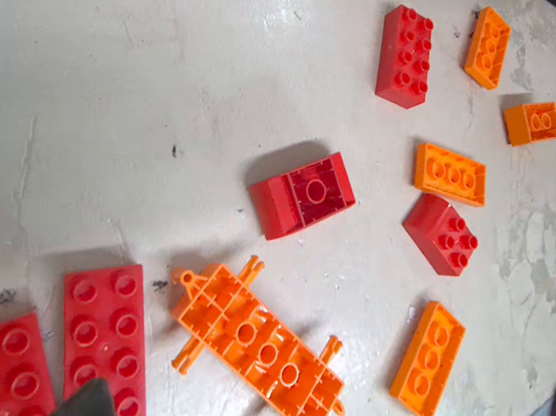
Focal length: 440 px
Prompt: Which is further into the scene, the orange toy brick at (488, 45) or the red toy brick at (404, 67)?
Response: The orange toy brick.

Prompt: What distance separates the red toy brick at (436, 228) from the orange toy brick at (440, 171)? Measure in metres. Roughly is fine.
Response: Approximately 0.04 meters.

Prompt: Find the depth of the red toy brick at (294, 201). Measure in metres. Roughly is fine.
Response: Approximately 0.25 meters.

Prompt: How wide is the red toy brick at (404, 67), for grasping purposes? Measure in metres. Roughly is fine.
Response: Approximately 0.04 meters.

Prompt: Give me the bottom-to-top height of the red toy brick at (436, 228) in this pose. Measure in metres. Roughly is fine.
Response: Approximately 0.02 meters.

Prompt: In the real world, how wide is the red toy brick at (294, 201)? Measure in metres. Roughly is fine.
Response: Approximately 0.03 meters.

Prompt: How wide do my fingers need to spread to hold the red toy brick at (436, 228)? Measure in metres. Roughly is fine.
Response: Approximately 0.03 meters.

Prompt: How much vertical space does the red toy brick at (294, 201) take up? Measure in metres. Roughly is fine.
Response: Approximately 0.02 meters.

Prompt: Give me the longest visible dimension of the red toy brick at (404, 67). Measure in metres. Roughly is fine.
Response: Approximately 0.07 meters.

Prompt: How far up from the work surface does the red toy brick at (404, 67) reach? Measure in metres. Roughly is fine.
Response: Approximately 0.02 meters.

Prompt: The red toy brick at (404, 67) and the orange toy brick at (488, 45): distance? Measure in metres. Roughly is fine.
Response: Approximately 0.11 meters.

